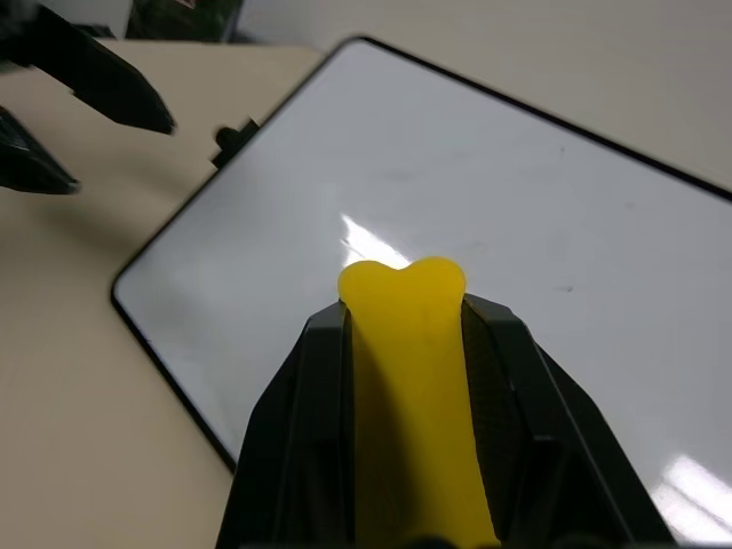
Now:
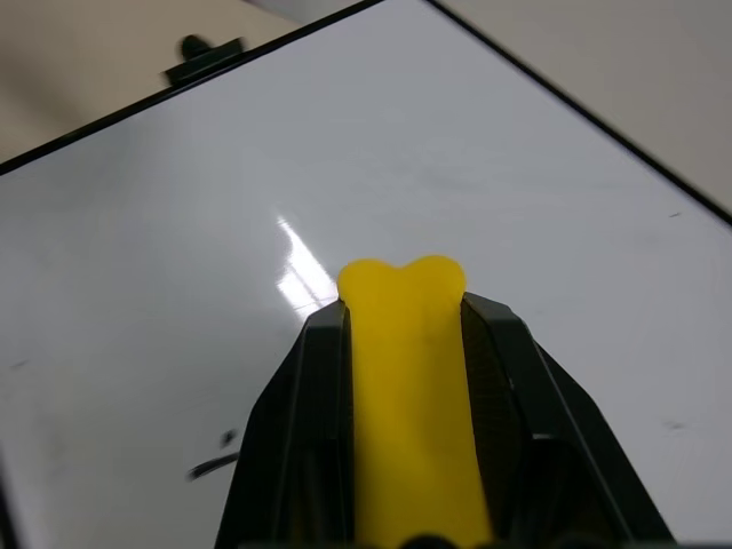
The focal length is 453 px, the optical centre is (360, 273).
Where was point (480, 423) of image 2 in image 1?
on the gripper
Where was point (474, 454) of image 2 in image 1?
on the gripper
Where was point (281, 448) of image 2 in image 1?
on the gripper
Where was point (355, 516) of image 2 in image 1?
on the gripper
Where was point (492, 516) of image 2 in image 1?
on the gripper
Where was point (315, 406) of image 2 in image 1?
on the gripper
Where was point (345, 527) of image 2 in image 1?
on the gripper
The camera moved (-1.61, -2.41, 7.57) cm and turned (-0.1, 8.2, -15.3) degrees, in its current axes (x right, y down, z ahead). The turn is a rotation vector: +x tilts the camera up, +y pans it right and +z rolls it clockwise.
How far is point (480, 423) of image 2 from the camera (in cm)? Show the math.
Match in image 1: it moves with the camera, so can't triangulate
Depth: about 7.6 cm
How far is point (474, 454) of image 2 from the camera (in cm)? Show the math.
Match in image 1: it moves with the camera, so can't triangulate
Depth: about 7.9 cm
